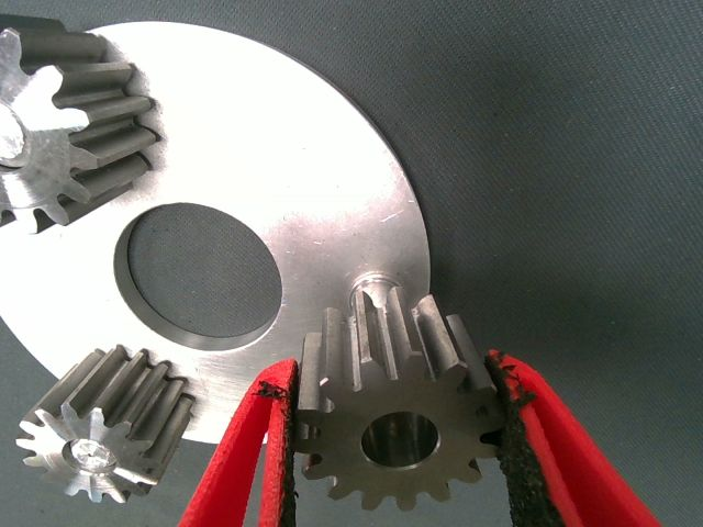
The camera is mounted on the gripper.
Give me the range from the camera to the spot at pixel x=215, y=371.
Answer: Roughly 14.3cm.
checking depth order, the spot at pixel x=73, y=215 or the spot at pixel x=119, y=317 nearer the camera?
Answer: That's the spot at pixel x=73, y=215.
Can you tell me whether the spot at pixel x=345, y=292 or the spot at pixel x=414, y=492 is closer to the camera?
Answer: That's the spot at pixel x=414, y=492.
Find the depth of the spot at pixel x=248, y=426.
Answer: Estimated at 7.3cm.
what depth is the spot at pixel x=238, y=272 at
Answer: The depth is 13.2cm.
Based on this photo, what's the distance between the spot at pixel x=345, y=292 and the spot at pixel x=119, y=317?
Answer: About 7.4cm, straight-line.
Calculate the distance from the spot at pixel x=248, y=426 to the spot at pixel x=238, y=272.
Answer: I'd say 6.6cm.
